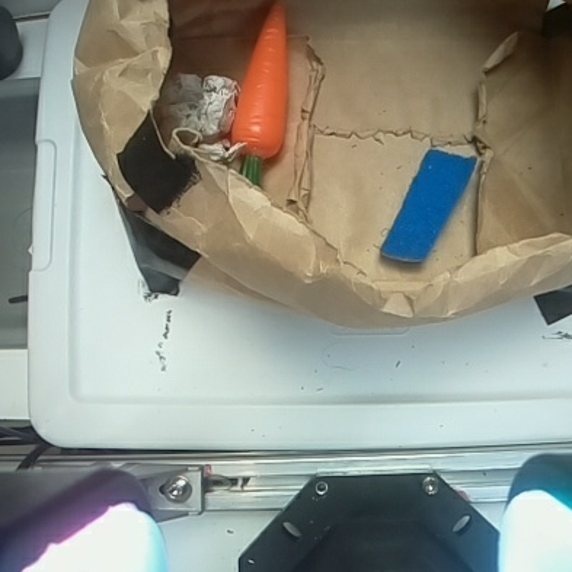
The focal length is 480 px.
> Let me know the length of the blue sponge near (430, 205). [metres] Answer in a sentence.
The actual length of the blue sponge near (430, 205) is close to 0.069 metres.
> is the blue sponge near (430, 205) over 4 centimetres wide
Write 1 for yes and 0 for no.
0
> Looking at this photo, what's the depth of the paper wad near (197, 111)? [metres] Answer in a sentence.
The depth of the paper wad near (197, 111) is 0.260 metres.
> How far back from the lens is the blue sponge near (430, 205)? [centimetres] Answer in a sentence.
Seen from the camera, the blue sponge near (430, 205) lies at a depth of 27.4 centimetres.
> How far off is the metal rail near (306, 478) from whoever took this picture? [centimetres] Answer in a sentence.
The range from the camera to the metal rail near (306, 478) is 28.0 centimetres.
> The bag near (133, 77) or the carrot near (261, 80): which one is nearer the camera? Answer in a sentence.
Comparing the bag near (133, 77) with the carrot near (261, 80), the nearer to the camera is the bag.
